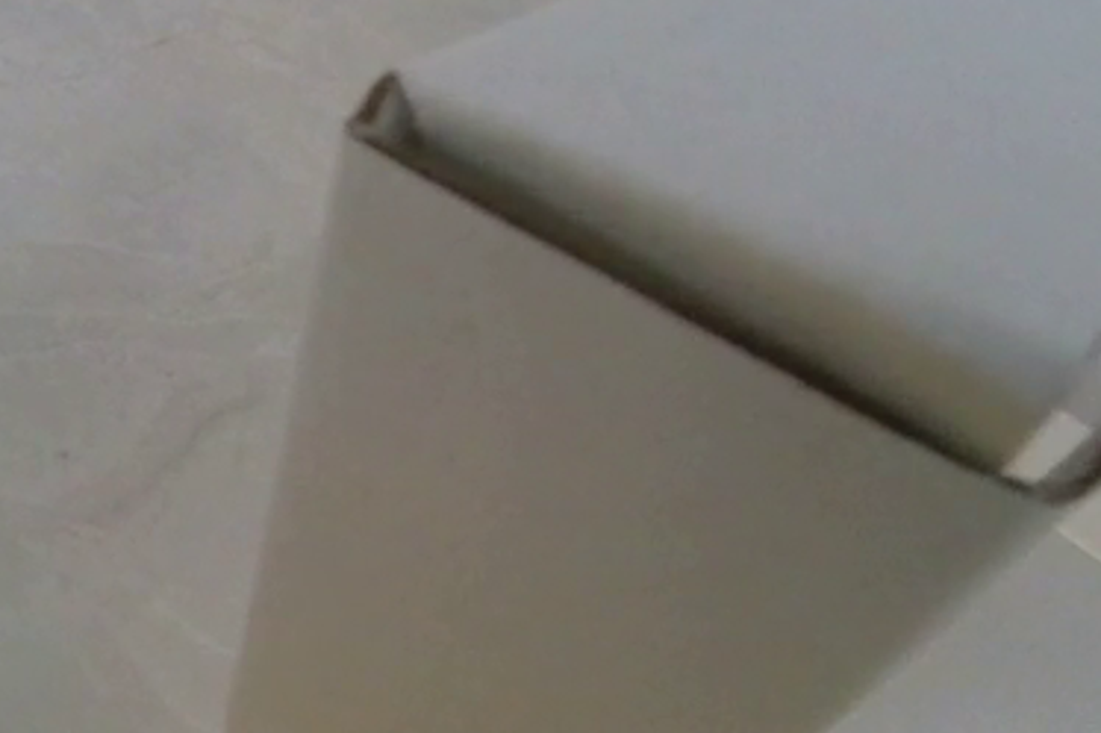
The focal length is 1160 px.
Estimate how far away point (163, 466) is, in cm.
19.0
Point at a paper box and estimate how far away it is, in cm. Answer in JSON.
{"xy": [725, 260], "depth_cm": 4.6}
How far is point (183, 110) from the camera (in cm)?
24.5
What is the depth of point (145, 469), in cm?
18.9
